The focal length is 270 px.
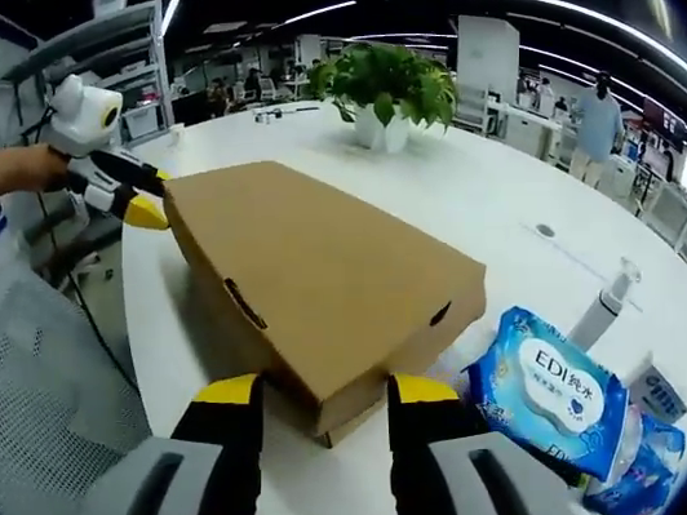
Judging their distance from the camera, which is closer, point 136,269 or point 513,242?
point 136,269

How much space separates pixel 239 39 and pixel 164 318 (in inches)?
270.19

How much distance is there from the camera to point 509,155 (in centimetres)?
72.8

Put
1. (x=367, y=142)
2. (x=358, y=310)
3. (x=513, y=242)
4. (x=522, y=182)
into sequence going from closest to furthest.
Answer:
(x=358, y=310), (x=513, y=242), (x=522, y=182), (x=367, y=142)

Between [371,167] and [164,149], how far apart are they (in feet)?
2.928

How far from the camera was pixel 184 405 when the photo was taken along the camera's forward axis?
0.177 meters

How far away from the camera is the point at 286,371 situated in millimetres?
94

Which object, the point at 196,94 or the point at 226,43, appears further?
the point at 226,43

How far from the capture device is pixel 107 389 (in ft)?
2.595

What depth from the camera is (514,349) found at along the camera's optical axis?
0.604 ft

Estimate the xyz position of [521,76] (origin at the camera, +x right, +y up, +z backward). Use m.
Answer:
(3.606, 3.546, -3.624)

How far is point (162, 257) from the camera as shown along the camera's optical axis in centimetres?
33.0

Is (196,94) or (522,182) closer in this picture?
(522,182)

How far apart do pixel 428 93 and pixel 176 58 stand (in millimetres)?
6529

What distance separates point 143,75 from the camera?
1.309 m

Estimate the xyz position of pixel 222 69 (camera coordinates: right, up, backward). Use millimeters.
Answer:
(-2646, 4308, -4627)

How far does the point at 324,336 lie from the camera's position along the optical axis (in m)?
0.104

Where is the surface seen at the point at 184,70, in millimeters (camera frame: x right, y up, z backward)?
(-3447, 4206, -4194)

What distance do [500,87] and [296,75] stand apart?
443.4 centimetres

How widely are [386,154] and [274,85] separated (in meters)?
5.871

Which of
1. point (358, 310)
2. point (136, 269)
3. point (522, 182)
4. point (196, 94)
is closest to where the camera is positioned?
point (358, 310)

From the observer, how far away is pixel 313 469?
149 millimetres

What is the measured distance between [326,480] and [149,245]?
1.330ft
